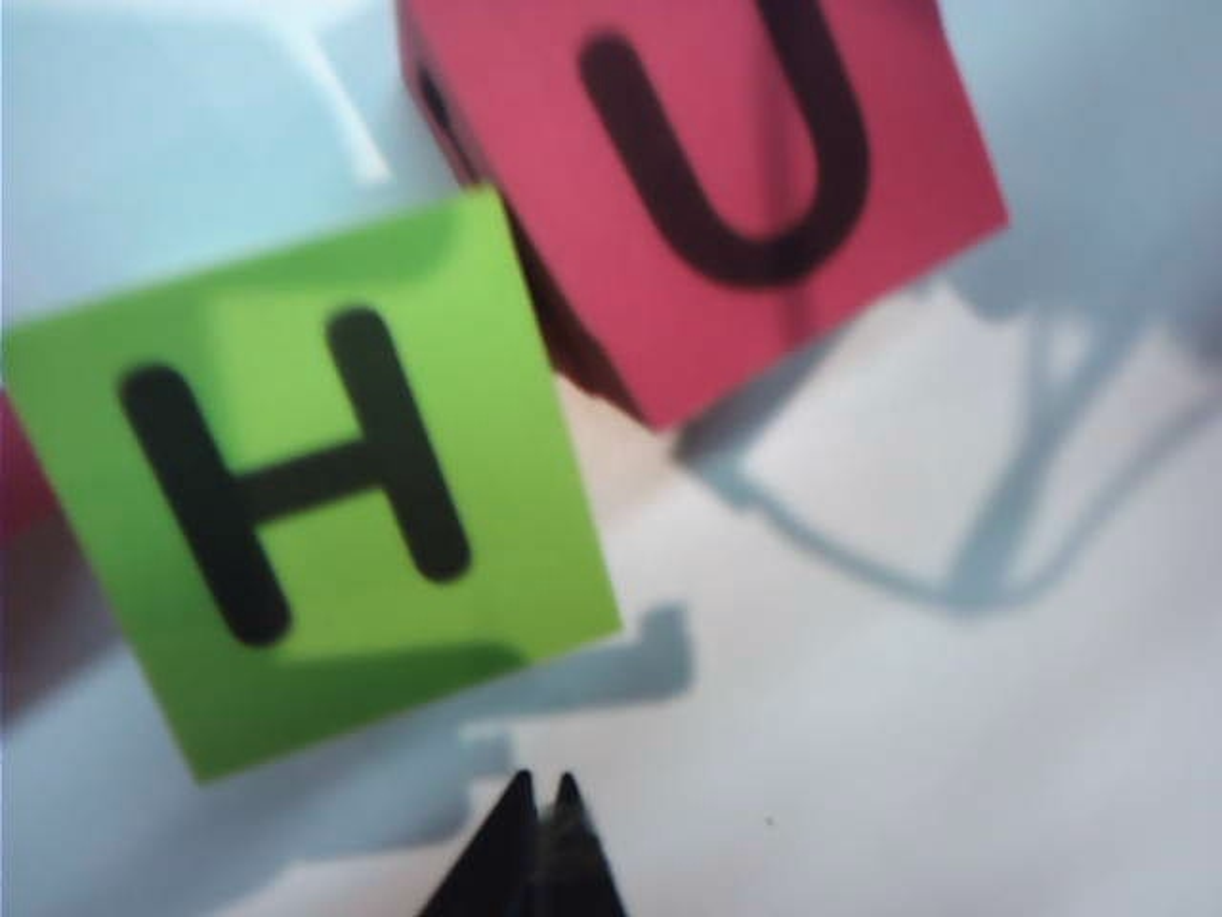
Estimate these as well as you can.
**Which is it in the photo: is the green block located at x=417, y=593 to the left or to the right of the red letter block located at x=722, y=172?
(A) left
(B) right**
(A) left

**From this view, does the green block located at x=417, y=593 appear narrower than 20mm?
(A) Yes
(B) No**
(B) No

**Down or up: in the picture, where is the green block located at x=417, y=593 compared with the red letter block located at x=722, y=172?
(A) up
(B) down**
(B) down

